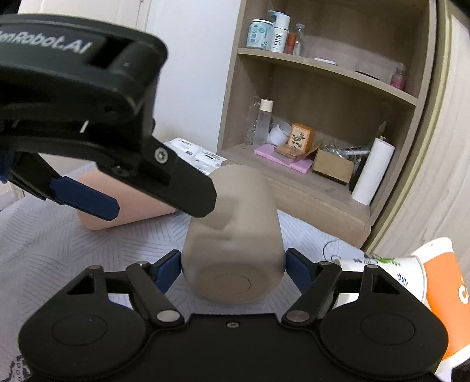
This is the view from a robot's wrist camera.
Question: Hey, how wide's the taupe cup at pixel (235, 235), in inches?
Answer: 2.2 in or so.

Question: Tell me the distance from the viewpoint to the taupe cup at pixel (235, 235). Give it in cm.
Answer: Roughly 11.7 cm.

